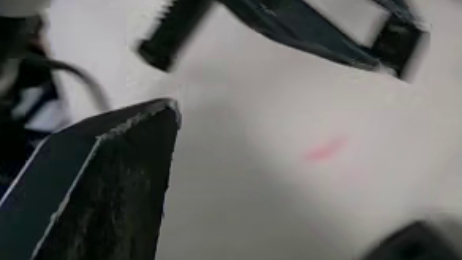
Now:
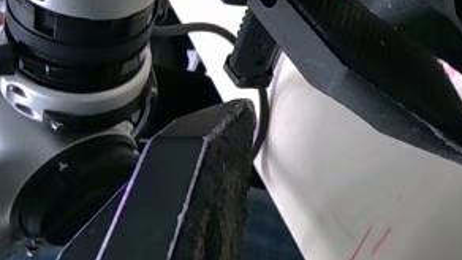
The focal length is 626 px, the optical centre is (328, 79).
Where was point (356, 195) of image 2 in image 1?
[196, 252]
